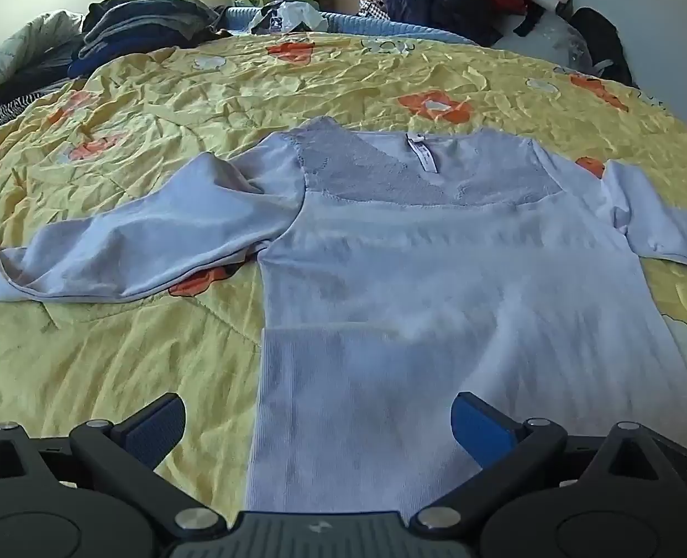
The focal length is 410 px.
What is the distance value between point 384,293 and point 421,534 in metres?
0.21

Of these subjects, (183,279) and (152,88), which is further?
(152,88)

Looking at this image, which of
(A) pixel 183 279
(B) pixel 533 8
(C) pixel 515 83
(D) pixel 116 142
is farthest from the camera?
(B) pixel 533 8

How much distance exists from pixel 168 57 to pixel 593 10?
6.487 feet

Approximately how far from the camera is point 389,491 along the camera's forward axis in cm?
17.6

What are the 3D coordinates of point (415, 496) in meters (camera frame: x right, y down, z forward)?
(0.035, 0.102, 0.173)

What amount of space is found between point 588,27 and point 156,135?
201.4 cm

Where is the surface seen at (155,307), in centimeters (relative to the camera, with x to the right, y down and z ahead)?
(-12.3, 1.8, 25.1)

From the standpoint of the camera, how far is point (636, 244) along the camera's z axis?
11.70 inches

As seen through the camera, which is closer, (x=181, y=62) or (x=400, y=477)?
(x=400, y=477)

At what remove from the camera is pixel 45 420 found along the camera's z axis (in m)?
0.19

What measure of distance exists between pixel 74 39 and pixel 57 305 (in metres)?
0.97

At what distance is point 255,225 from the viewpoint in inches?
11.34

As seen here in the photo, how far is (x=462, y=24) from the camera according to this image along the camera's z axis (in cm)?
134.4

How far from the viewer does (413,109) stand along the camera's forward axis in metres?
0.47

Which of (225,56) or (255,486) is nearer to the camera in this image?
(255,486)

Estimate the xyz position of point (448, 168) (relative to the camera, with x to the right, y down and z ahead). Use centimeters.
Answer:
(9.8, -10.3, 36.6)

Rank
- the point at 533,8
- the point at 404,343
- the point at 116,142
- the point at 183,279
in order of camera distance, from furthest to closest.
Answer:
the point at 533,8 → the point at 116,142 → the point at 183,279 → the point at 404,343

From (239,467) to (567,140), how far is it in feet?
1.67

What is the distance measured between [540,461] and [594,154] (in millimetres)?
486

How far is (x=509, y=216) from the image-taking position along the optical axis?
314 millimetres

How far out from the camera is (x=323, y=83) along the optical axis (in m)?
0.53

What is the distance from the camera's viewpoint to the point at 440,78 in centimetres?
56.5
